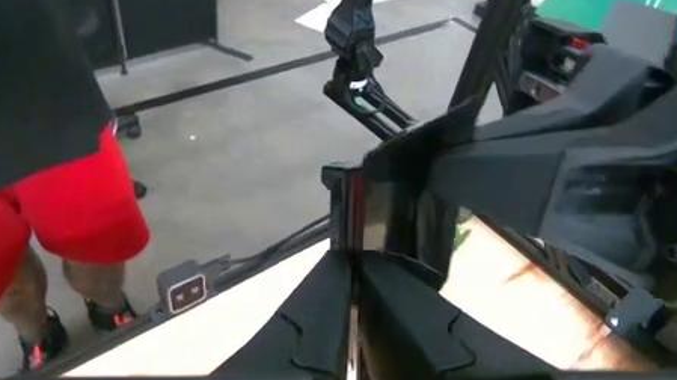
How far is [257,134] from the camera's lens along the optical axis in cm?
220.0

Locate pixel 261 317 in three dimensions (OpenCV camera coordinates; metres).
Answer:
(-0.090, 0.147, 0.563)

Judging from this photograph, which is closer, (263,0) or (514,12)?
(514,12)

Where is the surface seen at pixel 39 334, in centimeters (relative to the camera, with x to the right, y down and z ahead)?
(-73.6, 35.5, 116.1)

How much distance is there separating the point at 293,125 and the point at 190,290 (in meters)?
1.81

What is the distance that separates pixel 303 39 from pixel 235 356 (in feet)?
10.00

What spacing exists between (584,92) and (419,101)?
100.42 inches

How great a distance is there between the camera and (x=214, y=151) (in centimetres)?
207.3

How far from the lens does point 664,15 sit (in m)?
1.35

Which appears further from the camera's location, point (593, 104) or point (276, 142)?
point (276, 142)

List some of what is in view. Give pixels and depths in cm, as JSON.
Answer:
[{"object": "plate", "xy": [391, 211], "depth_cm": 12.9}]

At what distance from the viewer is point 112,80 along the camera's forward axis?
7.635 feet

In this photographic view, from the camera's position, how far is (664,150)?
0.429ft

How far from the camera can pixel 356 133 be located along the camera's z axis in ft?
7.68

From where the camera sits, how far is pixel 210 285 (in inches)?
22.16

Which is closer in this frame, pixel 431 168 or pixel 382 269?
pixel 382 269

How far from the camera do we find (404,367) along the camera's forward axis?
71 mm

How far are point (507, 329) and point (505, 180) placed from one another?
0.53 m
